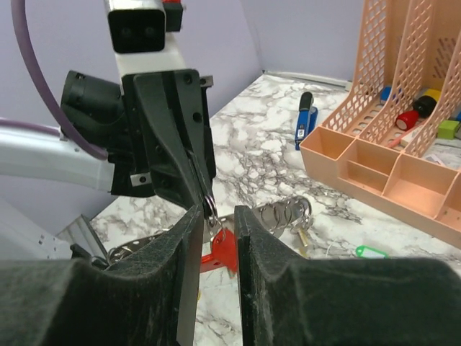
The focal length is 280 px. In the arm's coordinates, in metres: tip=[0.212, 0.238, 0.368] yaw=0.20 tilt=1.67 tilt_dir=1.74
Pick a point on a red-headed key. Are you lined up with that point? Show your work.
Red-headed key: at (223, 249)
Going straight down, the gripper lands: below the picture
Offset right in the picture ≈ -0.014 m
Offset up in the picture ≈ 0.004 m
Picture right, in the arm's axes = (cos(yaw), sin(yaw)) = (cos(0.20), sin(0.20)) = (0.980, 0.199)
Picture up, in the arm's axes = (-sin(yaw), cos(yaw)) = (-0.199, 0.980)
Move = offset right · picture right + offset up · picture up = -0.014 · (0.980, 0.199) + 0.004 · (-0.199, 0.980) = (-0.015, 0.001) m
Target = tip + move = (0.212, 0.238) + (-0.015, 0.001) = (0.197, 0.239) m
Distance to move = √((-0.015)² + 0.001²) = 0.015 m
Lined up (within 0.02 m)? 0.015 < 0.02, so yes
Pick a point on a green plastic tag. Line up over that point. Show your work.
Green plastic tag: at (364, 251)
Going straight down, the gripper lands: below the picture
Offset right in the picture ≈ 0.114 m
Offset up in the picture ≈ 0.142 m
Picture right, in the arm's axes = (cos(yaw), sin(yaw)) = (cos(0.20), sin(0.20)) = (0.980, 0.199)
Picture up, in the arm's axes = (-sin(yaw), cos(yaw)) = (-0.199, 0.980)
Move = offset right · picture right + offset up · picture up = 0.114 · (0.980, 0.199) + 0.142 · (-0.199, 0.980) = (0.083, 0.162) m
Target = tip + move = (0.212, 0.238) + (0.083, 0.162) = (0.295, 0.400) m
Distance to move = √(0.083² + 0.162²) = 0.182 m
Lined up before the move (within 0.02 m)? 0.182 ≥ 0.02, so no
